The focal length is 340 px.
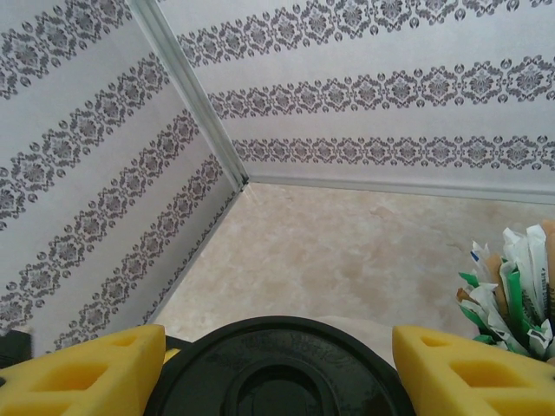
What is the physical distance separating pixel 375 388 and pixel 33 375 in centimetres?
7.9

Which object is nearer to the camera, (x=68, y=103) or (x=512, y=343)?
(x=512, y=343)

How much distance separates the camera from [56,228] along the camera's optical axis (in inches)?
22.94

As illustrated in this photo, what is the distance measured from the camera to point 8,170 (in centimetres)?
51.5

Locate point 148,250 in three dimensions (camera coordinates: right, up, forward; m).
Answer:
(-0.283, -0.084, 0.746)

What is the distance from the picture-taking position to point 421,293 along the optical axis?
0.54 m

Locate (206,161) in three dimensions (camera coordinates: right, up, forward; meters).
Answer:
(-0.180, 0.127, 0.869)

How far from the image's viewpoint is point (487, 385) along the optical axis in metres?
0.07

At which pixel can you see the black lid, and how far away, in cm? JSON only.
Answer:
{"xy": [277, 391], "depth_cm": 8.9}

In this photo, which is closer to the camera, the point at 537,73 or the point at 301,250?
the point at 537,73

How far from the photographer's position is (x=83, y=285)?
0.63 m

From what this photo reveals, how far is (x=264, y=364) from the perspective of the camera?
0.09 metres

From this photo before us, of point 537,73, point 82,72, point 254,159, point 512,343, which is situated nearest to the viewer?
point 512,343

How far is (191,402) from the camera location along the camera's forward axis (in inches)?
3.32

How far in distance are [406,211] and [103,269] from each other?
0.60 m

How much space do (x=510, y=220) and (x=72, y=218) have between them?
75.9 centimetres

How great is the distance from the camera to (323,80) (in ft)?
2.09

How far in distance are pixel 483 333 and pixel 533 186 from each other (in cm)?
40.7
